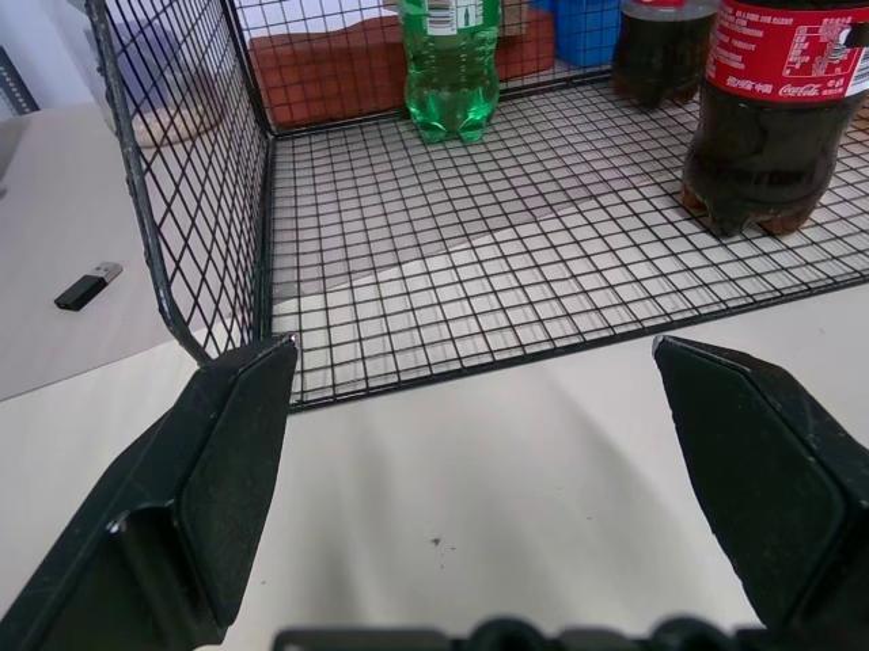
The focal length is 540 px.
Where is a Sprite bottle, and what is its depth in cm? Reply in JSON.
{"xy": [451, 34], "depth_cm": 29.7}
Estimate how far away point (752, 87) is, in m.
0.203
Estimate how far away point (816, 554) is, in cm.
6.3
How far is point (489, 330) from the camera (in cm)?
22.7
